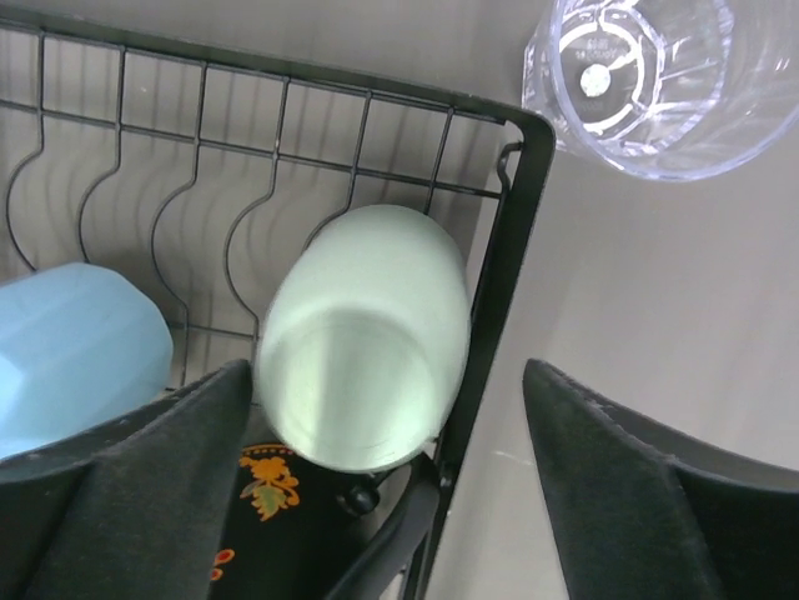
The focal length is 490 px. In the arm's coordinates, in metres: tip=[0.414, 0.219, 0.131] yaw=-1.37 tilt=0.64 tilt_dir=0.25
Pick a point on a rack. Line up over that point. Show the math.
Rack: at (176, 259)
Going straight down, the gripper lands at: (387, 370)
Offset right in the picture ≈ -0.115 m
Offset up in the picture ≈ 0.017 m
Picture right, in the arm's axes = (cos(yaw), sin(yaw)) = (cos(-1.37), sin(-1.37)) = (0.199, -0.980)
Picture up, in the arm's axes = (-sin(yaw), cos(yaw)) = (0.980, 0.199)
Move = offset right × picture right + offset up × picture up = -0.115 × (0.199, -0.980) + 0.017 × (0.980, 0.199) = (-0.006, 0.116) m
New position = tip + move = (0.414, 0.219) + (-0.006, 0.116) = (0.408, 0.335) m
Distance to move = √((-0.006)² + 0.116²) = 0.116 m
Lined up already (within 0.02 m)? 0.116 ≥ 0.02, so no
